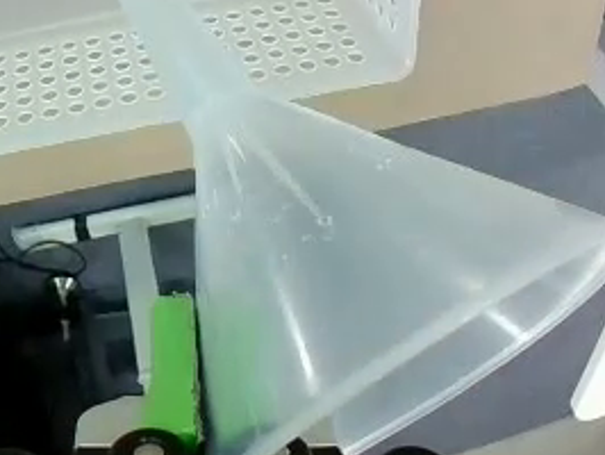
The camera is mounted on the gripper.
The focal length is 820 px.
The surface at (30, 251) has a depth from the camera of 1769 millimeters.
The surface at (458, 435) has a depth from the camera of 3003 millimeters.
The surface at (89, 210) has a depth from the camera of 1758 millimeters.
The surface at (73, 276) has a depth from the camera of 1809 millimeters.
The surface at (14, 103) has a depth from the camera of 359 millimeters.
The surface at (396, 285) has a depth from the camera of 118 millimeters.
